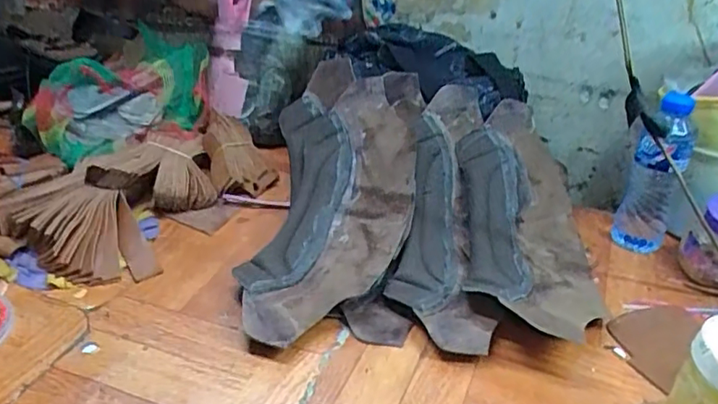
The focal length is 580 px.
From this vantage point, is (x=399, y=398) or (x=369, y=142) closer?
(x=399, y=398)

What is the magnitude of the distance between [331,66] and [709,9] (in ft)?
1.628

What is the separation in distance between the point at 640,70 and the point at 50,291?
2.556 ft

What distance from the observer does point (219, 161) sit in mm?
857

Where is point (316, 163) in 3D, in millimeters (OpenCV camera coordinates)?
(-54, -50, 738)

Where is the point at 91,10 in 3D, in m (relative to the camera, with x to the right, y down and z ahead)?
(-0.580, -0.416, 1.253)

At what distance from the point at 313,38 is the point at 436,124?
1.378ft

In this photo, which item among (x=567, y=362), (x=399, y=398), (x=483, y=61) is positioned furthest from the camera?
(x=483, y=61)

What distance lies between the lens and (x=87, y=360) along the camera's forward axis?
52.1 centimetres

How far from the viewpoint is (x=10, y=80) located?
1085mm

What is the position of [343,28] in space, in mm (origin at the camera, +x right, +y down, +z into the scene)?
(-30, -329, 1096)

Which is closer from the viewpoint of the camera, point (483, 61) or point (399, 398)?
point (399, 398)

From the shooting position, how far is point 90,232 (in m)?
0.660

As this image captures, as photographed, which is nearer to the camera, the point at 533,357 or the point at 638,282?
the point at 533,357

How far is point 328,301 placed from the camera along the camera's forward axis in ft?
1.851

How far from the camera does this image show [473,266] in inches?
24.18

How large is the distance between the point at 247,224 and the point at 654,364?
0.472 m

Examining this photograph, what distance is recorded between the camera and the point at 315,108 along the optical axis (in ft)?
2.714

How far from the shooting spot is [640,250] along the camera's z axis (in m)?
0.696

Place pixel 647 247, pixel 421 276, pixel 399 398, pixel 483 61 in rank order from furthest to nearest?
1. pixel 483 61
2. pixel 647 247
3. pixel 421 276
4. pixel 399 398

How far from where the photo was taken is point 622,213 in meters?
0.712

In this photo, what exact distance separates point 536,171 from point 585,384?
318 mm

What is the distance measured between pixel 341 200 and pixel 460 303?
0.204m
